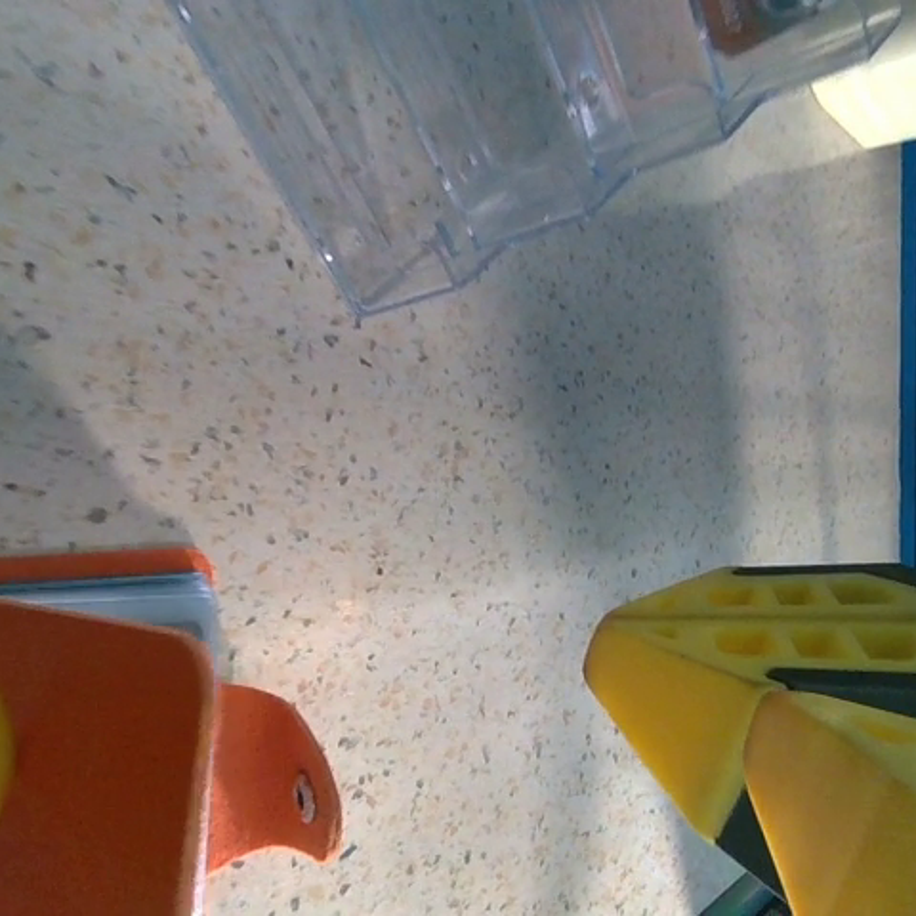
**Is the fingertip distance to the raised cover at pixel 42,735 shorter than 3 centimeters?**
No

